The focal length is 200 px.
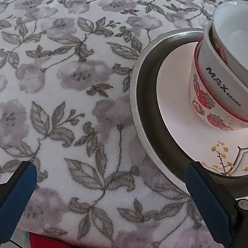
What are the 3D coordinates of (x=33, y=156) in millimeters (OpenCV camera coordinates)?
(-113, 43, 228)

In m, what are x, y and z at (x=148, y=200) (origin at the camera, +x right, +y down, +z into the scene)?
(0.029, 0.089, 0.218)

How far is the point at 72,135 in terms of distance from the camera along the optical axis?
0.797ft

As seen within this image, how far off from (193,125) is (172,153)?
52mm

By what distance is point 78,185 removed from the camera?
0.22 m

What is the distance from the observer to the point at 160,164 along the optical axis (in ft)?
0.58

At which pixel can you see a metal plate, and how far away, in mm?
[144, 81], 209 mm

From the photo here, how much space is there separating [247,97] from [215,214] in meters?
0.10

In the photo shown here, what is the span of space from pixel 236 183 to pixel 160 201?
90mm

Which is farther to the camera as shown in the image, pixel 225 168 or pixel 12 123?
pixel 12 123

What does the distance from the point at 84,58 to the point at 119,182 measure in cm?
19.2

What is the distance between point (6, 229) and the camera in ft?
0.21

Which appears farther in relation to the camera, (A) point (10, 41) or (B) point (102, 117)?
(A) point (10, 41)

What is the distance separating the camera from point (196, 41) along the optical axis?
24.1 centimetres

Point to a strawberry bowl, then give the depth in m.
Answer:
[206,100], 0.175 m

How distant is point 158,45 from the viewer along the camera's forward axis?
0.23 m

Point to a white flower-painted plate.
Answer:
[174, 107]

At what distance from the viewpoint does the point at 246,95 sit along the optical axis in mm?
131

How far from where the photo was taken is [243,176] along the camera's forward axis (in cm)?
17.8

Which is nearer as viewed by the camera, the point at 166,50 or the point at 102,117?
the point at 166,50
